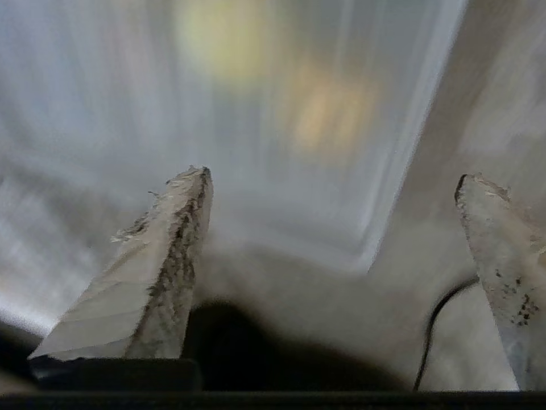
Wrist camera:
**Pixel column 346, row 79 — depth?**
Around 23.3 cm.

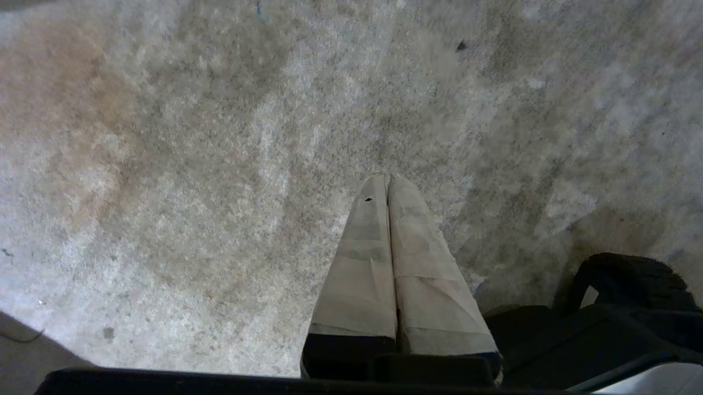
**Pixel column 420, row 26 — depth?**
Around 42.1 cm.

